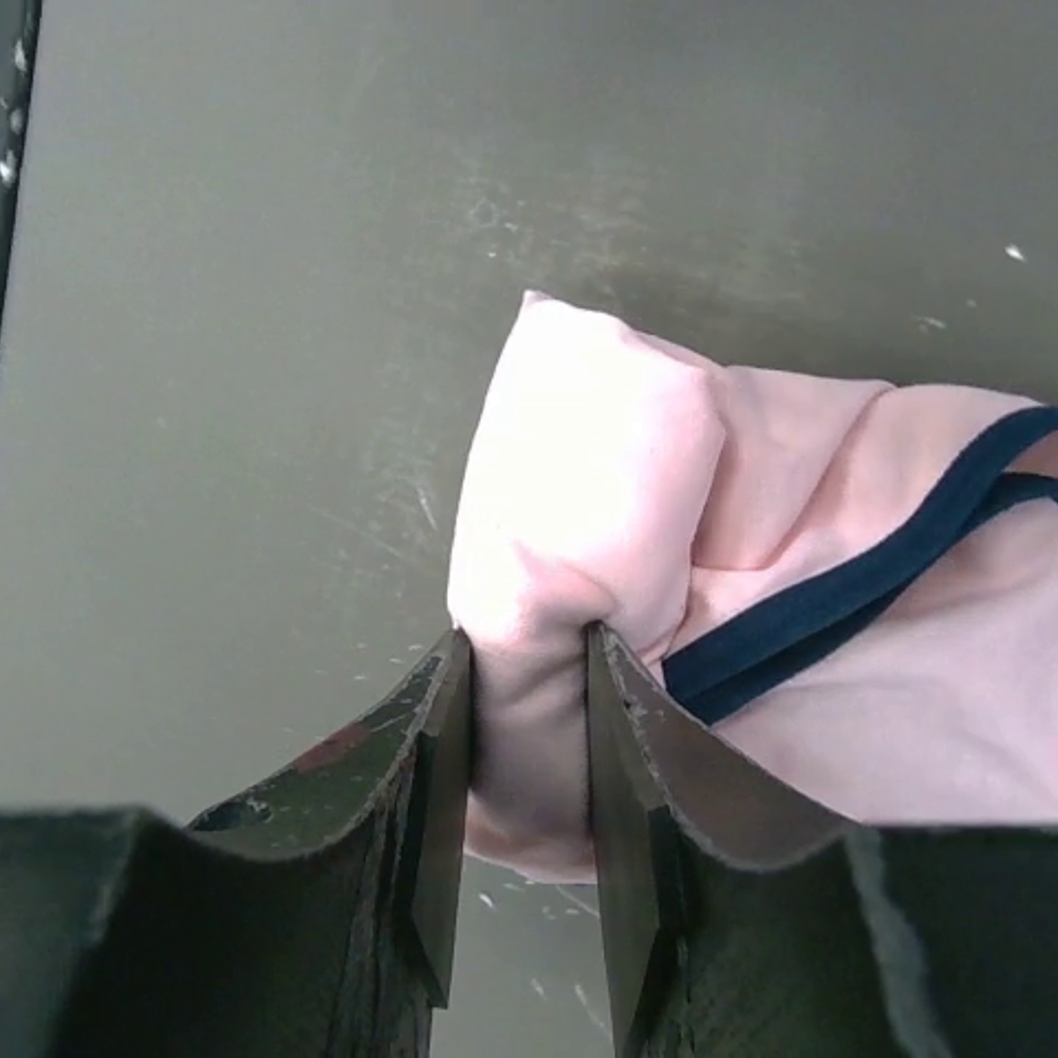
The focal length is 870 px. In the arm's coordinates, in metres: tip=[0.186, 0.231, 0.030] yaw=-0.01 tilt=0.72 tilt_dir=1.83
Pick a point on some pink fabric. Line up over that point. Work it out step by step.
Pink fabric: at (653, 486)
Where the gripper would land: (531, 653)
Gap right in the picture ~ 0.021 m
Gap up in the picture ~ 0.031 m
Picture right, in the arm's axes = (cos(yaw), sin(yaw)) = (cos(-0.01), sin(-0.01)) = (1.000, -0.010)
Picture up, in the arm's axes = (-sin(yaw), cos(yaw)) = (0.010, 1.000)
Move = gap right * picture right + gap up * picture up = 0.021 * (1.000, -0.010) + 0.031 * (0.010, 1.000) = (0.021, 0.031) m
Target = tip + move = (0.186, 0.231) + (0.021, 0.031) = (0.207, 0.262) m
Distance to move = sqrt(0.021**2 + 0.031**2) = 0.037 m
Already lined up (within 0.02 m)? 0.037 >= 0.02, so no
